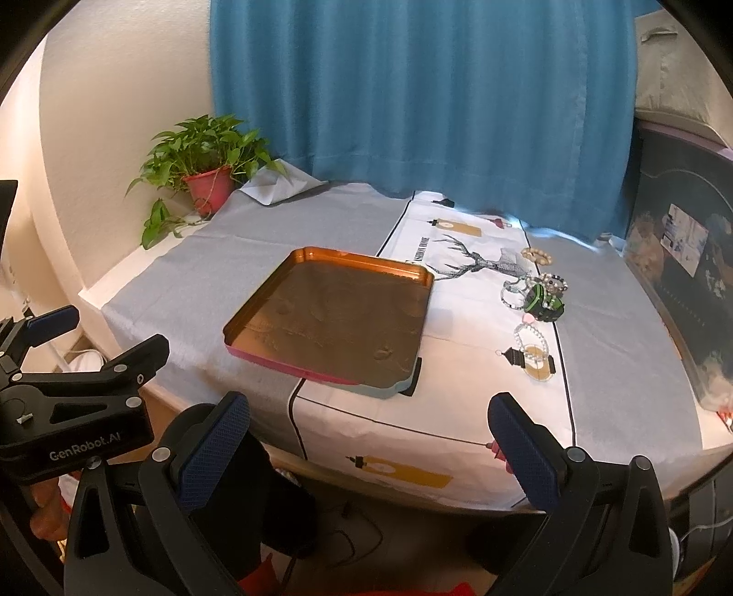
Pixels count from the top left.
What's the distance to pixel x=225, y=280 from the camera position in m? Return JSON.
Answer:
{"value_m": 0.458}
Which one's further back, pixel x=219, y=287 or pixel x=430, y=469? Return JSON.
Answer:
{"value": "pixel x=219, y=287"}
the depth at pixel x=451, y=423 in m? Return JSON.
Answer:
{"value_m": 0.268}
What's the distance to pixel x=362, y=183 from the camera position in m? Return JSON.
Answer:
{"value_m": 0.813}
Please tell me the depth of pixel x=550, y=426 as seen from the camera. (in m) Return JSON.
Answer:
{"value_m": 0.253}
